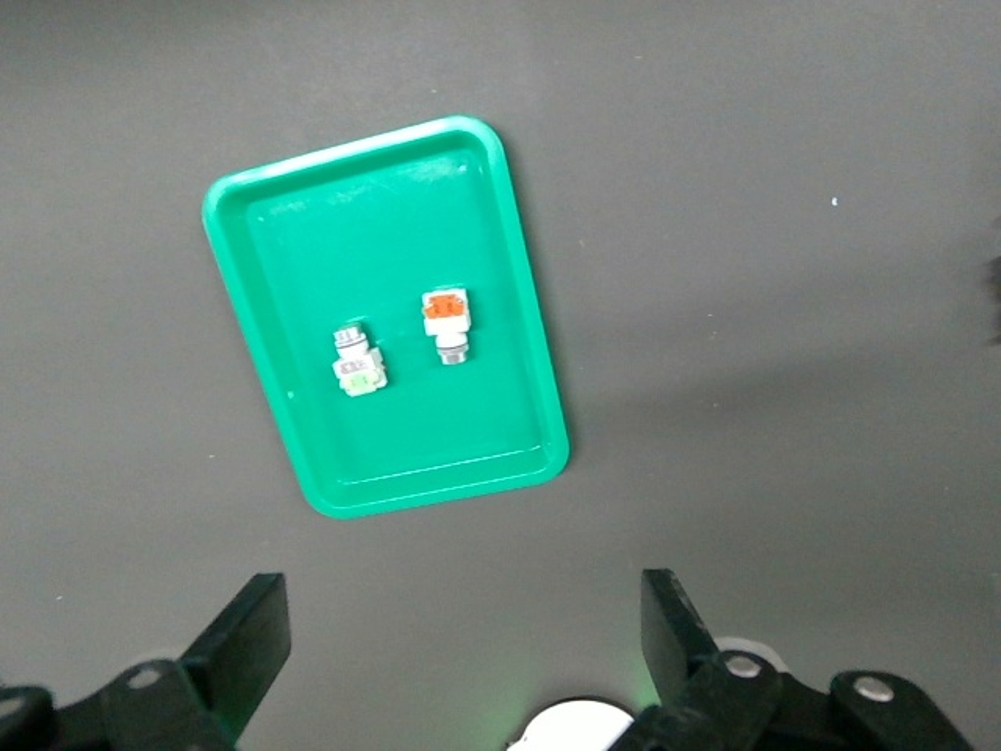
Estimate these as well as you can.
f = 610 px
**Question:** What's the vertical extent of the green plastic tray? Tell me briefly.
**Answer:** It's 1.2 in tall.

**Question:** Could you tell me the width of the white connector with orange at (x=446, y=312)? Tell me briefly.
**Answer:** Somewhere near 1.5 in.

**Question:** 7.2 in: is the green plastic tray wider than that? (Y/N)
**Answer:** Y

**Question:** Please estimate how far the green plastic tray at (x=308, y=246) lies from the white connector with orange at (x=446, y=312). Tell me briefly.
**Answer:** Looks like 5.5 in.

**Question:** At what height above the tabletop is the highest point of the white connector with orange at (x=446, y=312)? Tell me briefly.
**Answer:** Its top is 1.2 in up.

